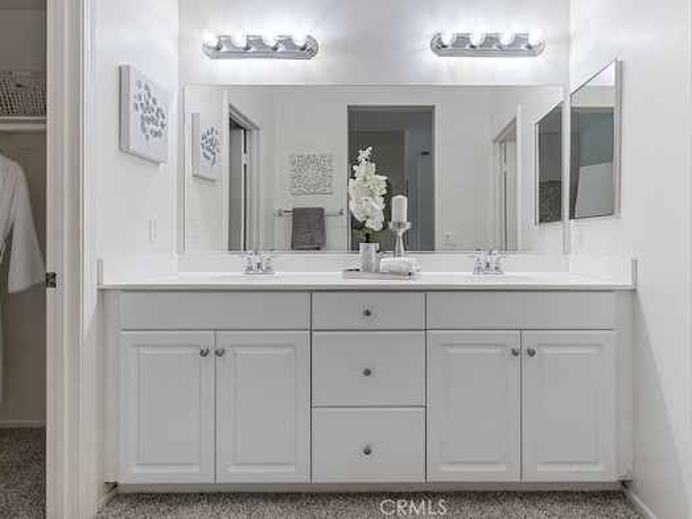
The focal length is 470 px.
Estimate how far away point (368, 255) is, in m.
2.125
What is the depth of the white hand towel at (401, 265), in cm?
199.6
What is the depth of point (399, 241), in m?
2.205
